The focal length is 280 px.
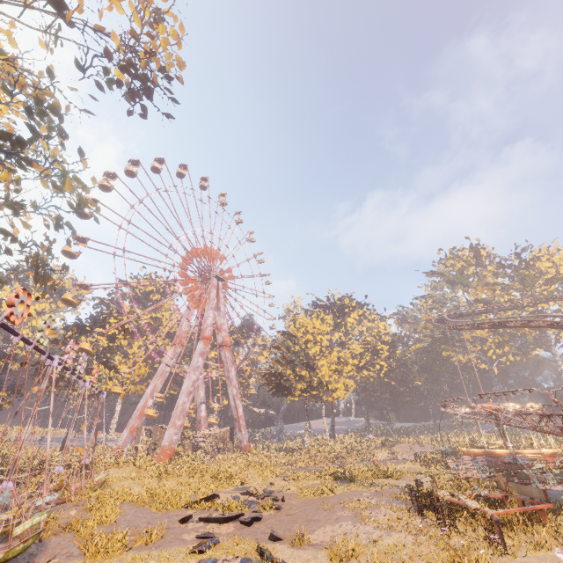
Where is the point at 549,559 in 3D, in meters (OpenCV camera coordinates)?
(6.62, 6.86, 6.96)

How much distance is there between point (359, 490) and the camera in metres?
16.1

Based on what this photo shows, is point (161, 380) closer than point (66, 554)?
No

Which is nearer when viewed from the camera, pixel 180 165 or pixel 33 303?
pixel 180 165

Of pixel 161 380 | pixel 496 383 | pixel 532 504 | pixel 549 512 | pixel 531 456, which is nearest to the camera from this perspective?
pixel 549 512

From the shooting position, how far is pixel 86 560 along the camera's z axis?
8117mm

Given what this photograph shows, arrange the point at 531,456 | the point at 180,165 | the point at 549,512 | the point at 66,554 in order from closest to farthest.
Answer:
the point at 66,554 → the point at 549,512 → the point at 531,456 → the point at 180,165

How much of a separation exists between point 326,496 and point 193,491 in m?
8.06

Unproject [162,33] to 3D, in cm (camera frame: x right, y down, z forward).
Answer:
(-580, -1205, 1370)

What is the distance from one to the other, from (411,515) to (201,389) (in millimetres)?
40677

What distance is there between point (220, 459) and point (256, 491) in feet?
70.4

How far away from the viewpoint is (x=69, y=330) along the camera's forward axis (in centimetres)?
3947

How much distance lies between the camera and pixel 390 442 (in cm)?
4372

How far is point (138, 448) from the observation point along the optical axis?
33219mm

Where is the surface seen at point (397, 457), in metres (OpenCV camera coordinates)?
(16.91, 25.79, 41.16)

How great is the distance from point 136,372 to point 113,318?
29.7 ft

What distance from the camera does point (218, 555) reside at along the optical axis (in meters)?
8.14

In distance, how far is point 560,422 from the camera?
2158 inches

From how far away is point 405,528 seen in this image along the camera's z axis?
924 cm

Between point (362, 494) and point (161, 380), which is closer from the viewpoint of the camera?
point (362, 494)

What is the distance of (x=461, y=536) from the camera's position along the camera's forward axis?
837 centimetres

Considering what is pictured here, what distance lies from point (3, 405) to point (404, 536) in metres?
48.0

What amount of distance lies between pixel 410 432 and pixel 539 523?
73719mm
